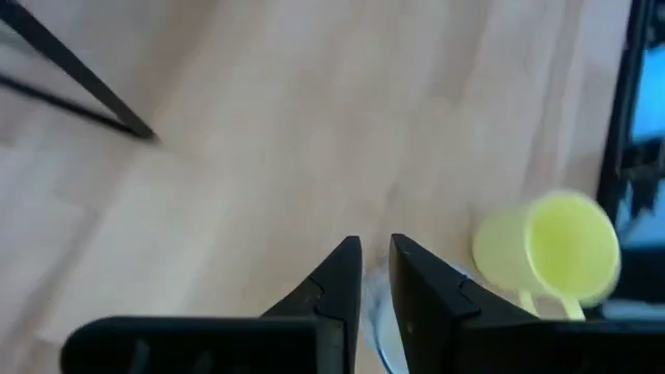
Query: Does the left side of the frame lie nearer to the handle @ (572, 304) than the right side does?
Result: No.
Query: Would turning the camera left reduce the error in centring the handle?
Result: No.
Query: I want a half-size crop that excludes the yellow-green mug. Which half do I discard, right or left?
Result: Right.
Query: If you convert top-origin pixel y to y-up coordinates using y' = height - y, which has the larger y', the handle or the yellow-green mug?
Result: The yellow-green mug.
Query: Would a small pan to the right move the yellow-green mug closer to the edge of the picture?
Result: No.
